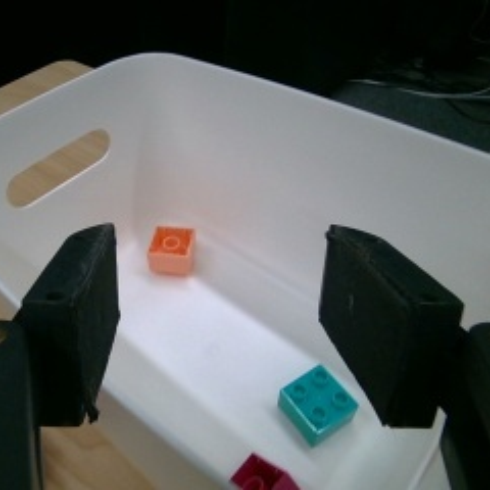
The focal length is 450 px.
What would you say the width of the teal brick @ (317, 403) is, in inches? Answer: ~1.3 inches
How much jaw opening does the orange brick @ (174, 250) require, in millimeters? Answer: ~34 millimeters
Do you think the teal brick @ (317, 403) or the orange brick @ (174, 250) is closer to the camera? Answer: the teal brick
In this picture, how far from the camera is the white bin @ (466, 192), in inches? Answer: ~8.1 inches
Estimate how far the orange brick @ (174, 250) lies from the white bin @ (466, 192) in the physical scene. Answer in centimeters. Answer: ~19.1 centimeters
